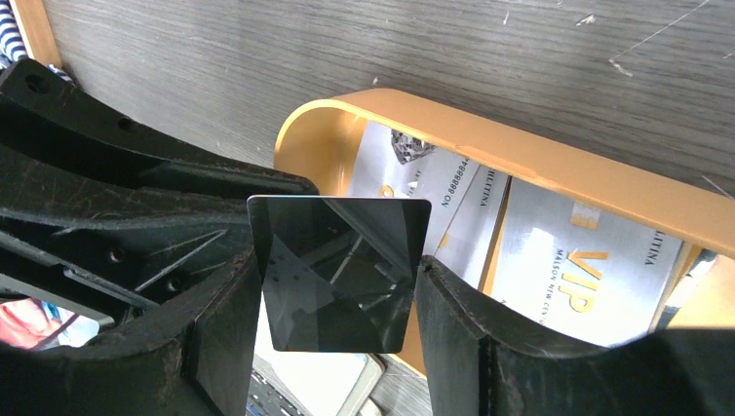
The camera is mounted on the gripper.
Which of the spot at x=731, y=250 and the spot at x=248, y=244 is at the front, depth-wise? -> The spot at x=731, y=250
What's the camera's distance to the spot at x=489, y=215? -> 16.7 cm
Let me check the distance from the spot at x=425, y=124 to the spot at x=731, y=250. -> 8.5 cm
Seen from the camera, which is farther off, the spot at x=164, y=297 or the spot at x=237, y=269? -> The spot at x=164, y=297
